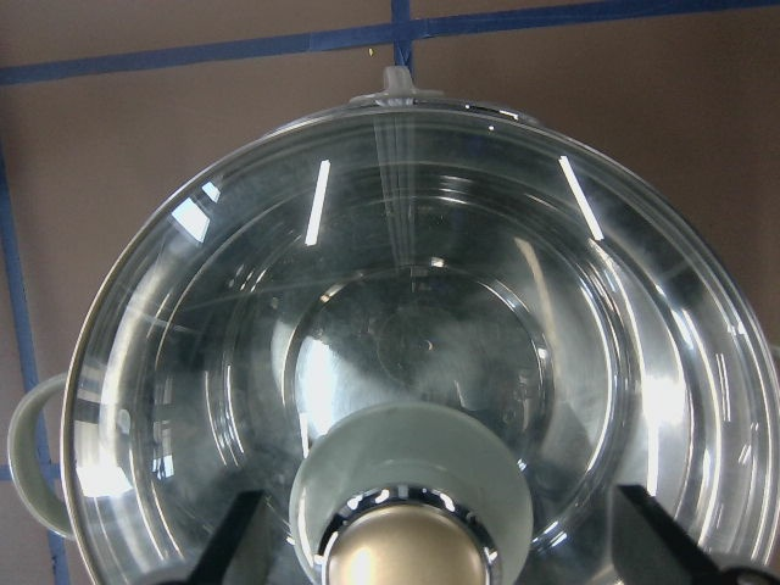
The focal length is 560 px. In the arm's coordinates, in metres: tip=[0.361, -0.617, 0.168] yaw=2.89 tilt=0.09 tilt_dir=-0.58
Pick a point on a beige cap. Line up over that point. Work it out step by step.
Beige cap: pixel (407, 551)
Going straight down, the gripper lands at: (435, 500)
Gap right in the picture: about -0.005 m
Gap up in the picture: about 0.001 m
Picture right, in the arm's axes = (cos(yaw), sin(yaw)) = (cos(2.89), sin(2.89)) = (-0.969, 0.249)
Picture up, in the arm's axes = (-sin(yaw), cos(yaw)) = (-0.249, -0.969)
Move = gap right * picture right + gap up * picture up = -0.005 * (-0.969, 0.249) + 0.001 * (-0.249, -0.969) = (0.005, -0.002) m
Goal = tip + move = (0.361, -0.617) + (0.005, -0.002) = (0.366, -0.619) m
Distance to move = sqrt(0.005^2 + (-0.002)^2) = 0.005 m
Lined up already (within 0.02 m)? 0.005 < 0.02, so yes
